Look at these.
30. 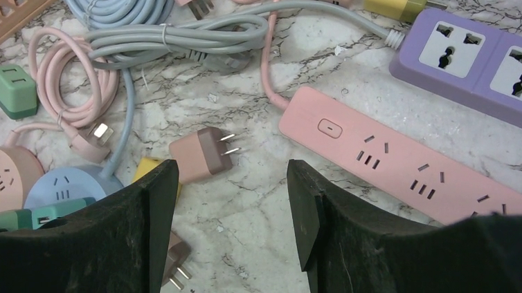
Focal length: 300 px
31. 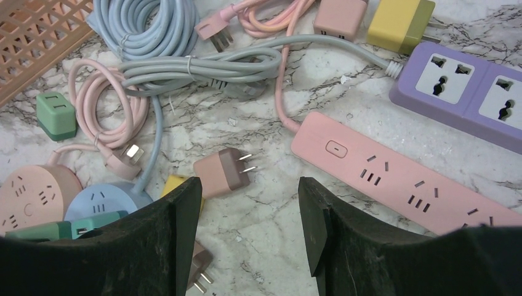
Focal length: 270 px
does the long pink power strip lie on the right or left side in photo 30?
right
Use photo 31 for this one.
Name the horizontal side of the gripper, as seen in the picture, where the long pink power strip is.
right
